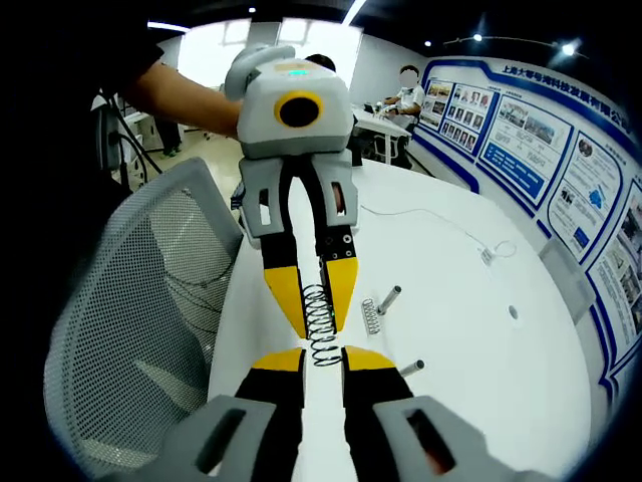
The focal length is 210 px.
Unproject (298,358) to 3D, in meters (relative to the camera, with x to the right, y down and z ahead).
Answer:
(-0.013, 0.054, 0.093)

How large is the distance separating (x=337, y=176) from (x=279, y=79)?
0.255ft

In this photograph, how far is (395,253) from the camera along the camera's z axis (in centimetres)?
40.0

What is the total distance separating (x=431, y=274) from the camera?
376 mm

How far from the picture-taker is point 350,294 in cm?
12.9

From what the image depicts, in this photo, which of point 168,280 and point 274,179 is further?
point 168,280

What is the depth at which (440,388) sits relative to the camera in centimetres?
21.4

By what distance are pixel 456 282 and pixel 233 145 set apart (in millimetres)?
3481

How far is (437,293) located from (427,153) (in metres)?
4.045

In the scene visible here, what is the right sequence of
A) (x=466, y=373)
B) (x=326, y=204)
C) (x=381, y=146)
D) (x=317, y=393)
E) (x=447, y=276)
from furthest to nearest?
(x=381, y=146) → (x=447, y=276) → (x=466, y=373) → (x=317, y=393) → (x=326, y=204)

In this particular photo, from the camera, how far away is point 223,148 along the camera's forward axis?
271.2cm

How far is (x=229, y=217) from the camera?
33.2 cm

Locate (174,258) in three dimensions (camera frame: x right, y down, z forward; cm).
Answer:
(-20.2, 1.4, 23.2)

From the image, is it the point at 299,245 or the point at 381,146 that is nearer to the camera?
the point at 299,245

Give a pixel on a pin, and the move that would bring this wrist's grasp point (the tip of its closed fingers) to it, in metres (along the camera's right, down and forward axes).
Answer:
[388,297], offset (0.082, 0.005, 0.145)

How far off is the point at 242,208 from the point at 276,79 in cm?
8.4

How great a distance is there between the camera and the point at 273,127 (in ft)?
0.360

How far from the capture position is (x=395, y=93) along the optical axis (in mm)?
3486
